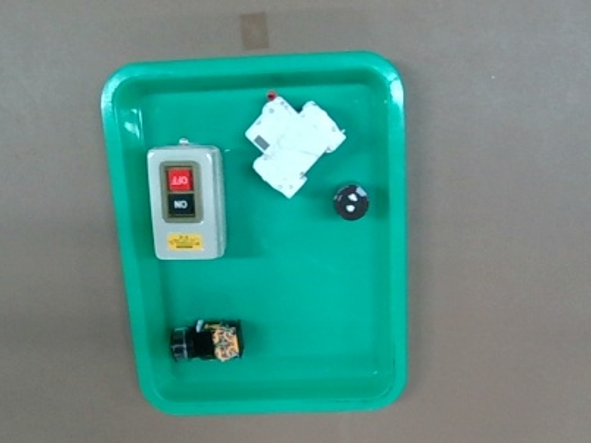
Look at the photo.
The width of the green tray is 0.263 meters.
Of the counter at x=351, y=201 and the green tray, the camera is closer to the counter.
